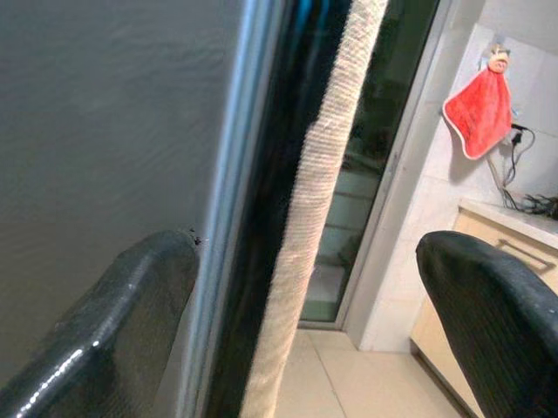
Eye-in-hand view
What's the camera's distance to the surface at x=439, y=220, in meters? 1.217 m
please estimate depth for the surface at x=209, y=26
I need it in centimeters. 9.8 cm
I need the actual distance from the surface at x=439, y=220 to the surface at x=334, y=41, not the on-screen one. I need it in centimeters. 124.1 cm
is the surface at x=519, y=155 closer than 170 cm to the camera Yes
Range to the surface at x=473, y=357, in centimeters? 7.3 cm
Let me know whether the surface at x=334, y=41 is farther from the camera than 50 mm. Yes
